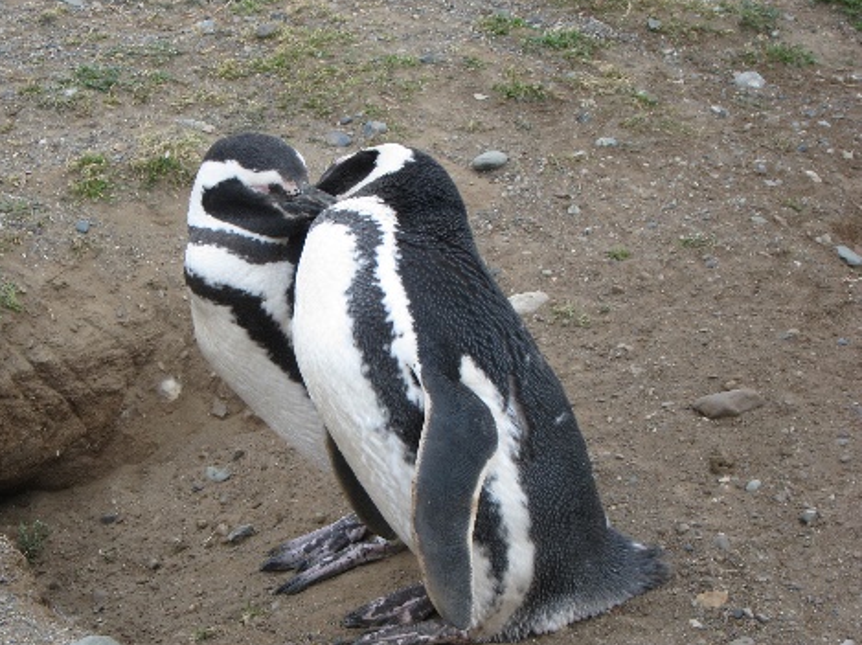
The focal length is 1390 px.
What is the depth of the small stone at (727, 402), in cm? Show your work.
Edges: (693, 410), (762, 398)
True size ~ 20.5 cm
Size in the image = sqrt((762 - 693)**2 + (410 - 398)**2) = 70 px
Distance from the camera = focal length * true size / size in the image = 1390 * 20.5 / 70 = 407.1 cm
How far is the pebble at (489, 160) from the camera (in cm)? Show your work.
Edges: (470, 165), (508, 156)
True size ~ 14.0 cm
Size in the image = sqrt((508 - 470)**2 + (165 - 156)**2) = 39 px
Distance from the camera = focal length * true size / size in the image = 1390 * 14.0 / 39 = 499.0 cm
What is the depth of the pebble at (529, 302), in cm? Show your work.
Edges: (512, 306), (549, 297)
True size ~ 12.2 cm
Size in the image = sqrt((549 - 512)**2 + (306 - 297)**2) = 38 px
Distance from the camera = focal length * true size / size in the image = 1390 * 12.2 / 38 = 446.3 cm
